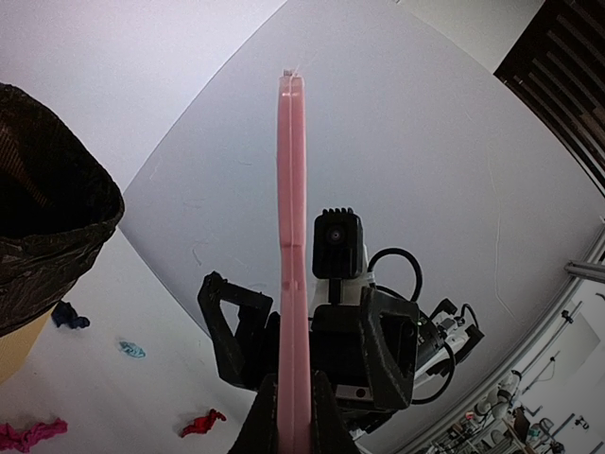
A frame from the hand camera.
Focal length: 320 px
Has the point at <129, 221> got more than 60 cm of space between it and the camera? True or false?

true

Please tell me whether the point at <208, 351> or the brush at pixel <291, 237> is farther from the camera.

the point at <208, 351>

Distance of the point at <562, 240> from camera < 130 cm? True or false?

true

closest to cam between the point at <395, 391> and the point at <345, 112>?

the point at <395, 391>

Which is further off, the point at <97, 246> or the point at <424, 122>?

the point at <424, 122>

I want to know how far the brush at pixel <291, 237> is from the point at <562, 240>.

82.6 cm

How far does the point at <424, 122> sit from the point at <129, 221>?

83.3 cm

